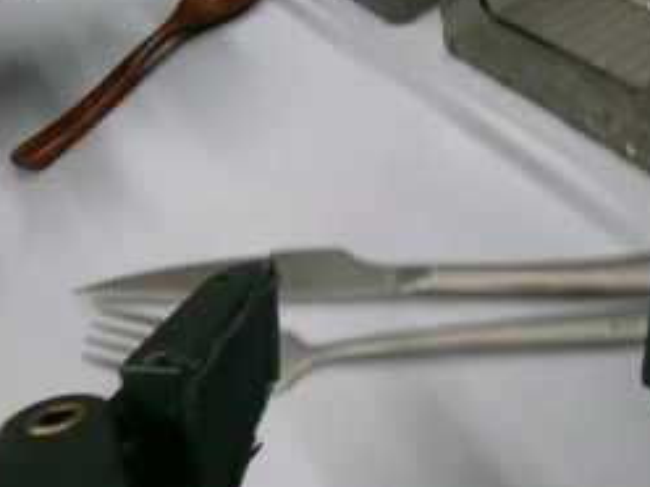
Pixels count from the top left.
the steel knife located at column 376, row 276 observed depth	8 inches.
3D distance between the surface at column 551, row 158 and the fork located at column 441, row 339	3 inches.
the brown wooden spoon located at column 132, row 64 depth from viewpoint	12 inches.
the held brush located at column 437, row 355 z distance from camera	Not in view.
